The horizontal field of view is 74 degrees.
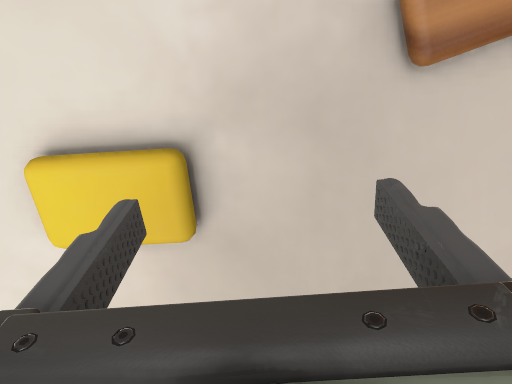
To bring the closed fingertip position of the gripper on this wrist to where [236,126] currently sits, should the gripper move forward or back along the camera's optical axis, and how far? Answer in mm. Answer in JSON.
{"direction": "forward", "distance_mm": 91}

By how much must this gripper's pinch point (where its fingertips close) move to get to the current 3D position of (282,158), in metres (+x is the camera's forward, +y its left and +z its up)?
(0.101, -0.020, 0.033)

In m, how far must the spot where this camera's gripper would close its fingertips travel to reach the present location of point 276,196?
0.12

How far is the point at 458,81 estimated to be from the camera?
240 millimetres

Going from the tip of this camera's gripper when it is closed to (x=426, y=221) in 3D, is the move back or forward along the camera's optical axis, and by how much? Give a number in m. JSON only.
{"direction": "back", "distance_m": 0.044}

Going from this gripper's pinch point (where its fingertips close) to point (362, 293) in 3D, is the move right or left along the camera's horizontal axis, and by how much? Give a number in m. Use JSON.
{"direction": "right", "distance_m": 0.023}

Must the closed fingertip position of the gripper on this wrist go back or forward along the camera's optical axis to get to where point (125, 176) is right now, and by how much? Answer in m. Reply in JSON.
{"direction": "forward", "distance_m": 0.080}

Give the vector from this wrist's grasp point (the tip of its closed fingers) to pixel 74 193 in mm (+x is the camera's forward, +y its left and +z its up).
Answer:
(86, 133, 6)

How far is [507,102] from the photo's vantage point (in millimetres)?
246

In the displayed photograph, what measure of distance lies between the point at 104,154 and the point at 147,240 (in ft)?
0.24

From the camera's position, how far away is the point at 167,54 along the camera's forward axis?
233 mm

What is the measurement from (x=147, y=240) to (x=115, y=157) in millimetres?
69

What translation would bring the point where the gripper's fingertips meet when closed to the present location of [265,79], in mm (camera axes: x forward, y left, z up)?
(76, -6, 86)

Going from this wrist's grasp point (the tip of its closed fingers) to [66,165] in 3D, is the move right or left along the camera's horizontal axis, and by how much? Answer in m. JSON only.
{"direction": "left", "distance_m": 0.136}

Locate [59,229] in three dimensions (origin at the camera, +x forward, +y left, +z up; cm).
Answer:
(26.3, 15.1, -2.9)

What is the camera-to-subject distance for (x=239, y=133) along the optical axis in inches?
10.11

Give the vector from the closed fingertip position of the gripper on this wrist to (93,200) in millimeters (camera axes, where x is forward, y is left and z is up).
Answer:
(89, 120, 1)

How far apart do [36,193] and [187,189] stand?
0.359 feet

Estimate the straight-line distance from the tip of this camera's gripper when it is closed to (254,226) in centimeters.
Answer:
13.0

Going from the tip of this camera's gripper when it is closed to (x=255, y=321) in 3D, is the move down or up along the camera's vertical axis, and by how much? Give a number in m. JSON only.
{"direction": "down", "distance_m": 0.019}
